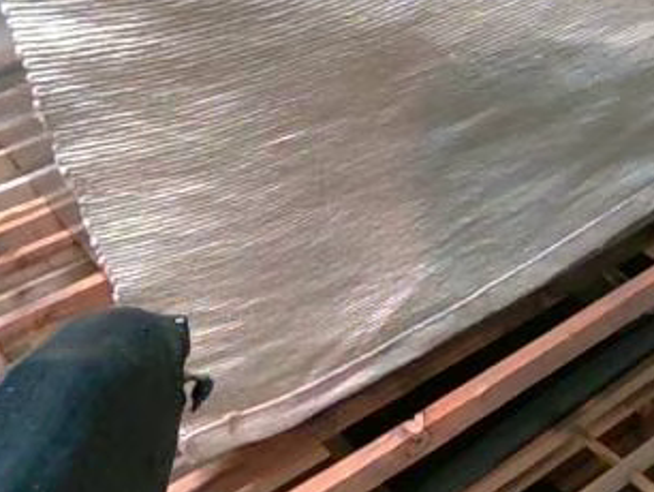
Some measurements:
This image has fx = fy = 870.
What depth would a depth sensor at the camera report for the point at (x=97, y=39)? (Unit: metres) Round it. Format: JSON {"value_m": 0.20}
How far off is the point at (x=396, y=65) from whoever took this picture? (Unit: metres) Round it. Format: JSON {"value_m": 0.24}
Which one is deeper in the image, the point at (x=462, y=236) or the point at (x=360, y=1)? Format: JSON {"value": "point at (x=462, y=236)"}
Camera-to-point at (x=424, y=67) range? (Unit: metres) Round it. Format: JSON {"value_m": 0.24}
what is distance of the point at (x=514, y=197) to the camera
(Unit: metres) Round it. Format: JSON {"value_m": 0.29}
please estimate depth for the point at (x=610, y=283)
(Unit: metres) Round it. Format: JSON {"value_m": 0.35}
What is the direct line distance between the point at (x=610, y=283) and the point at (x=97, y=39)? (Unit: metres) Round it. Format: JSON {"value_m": 0.23}
